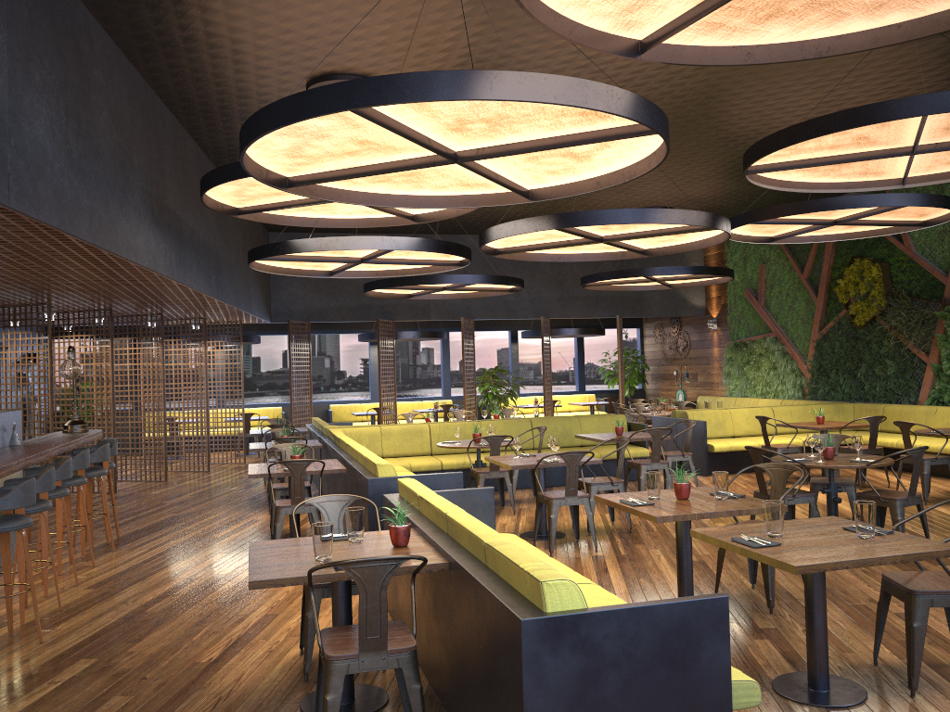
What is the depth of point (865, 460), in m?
7.008
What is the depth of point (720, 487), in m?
5.242
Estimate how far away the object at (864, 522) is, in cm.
404.7
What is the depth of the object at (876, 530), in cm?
419.1
